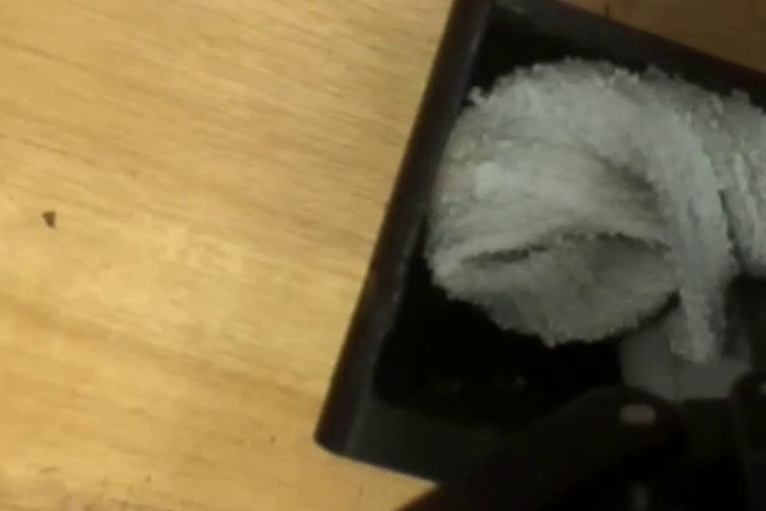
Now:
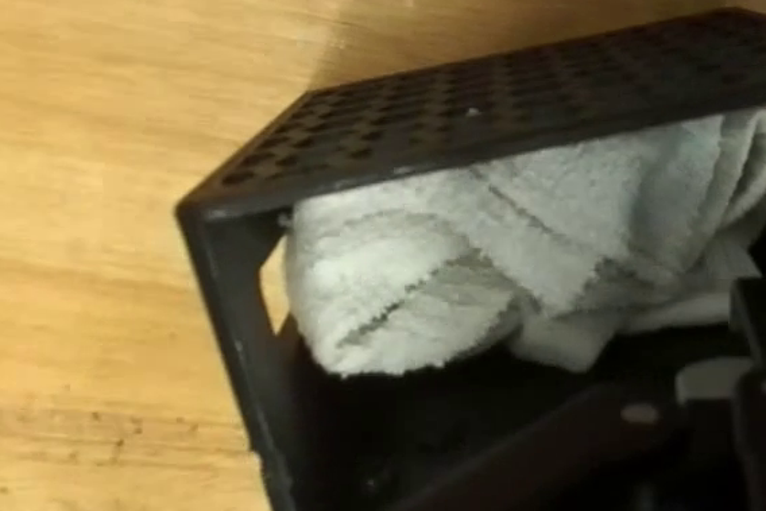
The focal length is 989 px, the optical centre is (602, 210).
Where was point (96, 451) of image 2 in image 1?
out of view
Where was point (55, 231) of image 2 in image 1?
[178, 311]
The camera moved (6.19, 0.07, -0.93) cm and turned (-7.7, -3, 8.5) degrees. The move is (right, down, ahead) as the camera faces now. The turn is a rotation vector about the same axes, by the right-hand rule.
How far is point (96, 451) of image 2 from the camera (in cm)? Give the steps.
In image 1: out of view, so can't triangulate
Depth ≈ 31.8 cm
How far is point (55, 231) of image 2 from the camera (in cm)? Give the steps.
In image 1: (178, 311)
Lens distortion: small
Corrected for the turn = (178, 311) rotated by (7.7, 3, -8.5) degrees = (250, 233)
Parallax in x = 250 − 55 = 195 px
Pixels from centre = 250 − 602 = -352 px
Depth = (focal length × move right − pixels from centre × move ahead) ÷ parallax = (989 × 6.19 − (-352) × (-0.93)) ÷ 195 = (6121.91 − 327.36) ÷ 195 = 5794.55 ÷ 195 = 29.7 cm
